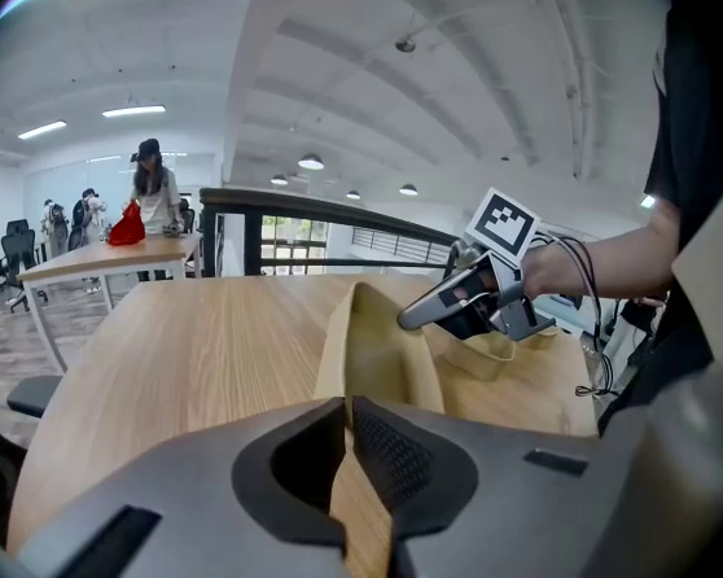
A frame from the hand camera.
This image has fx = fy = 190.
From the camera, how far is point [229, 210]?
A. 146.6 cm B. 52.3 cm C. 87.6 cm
B
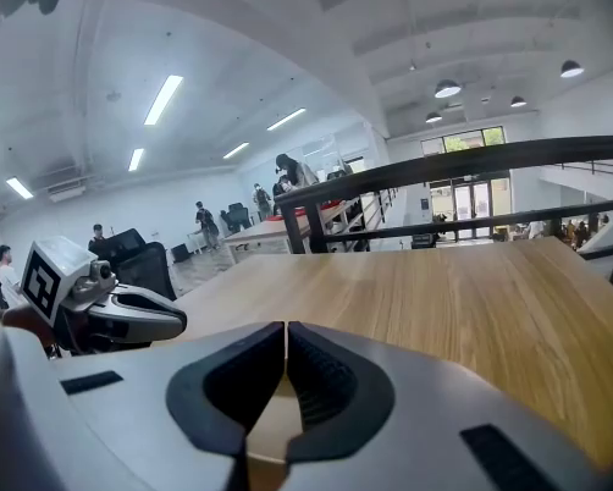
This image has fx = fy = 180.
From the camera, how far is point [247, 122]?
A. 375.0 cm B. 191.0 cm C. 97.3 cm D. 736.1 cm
A
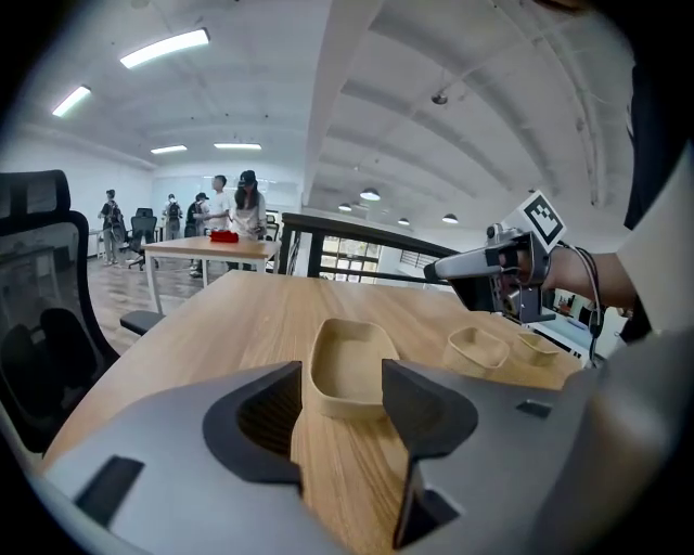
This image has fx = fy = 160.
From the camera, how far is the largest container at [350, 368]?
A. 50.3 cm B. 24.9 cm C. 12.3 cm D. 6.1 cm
B
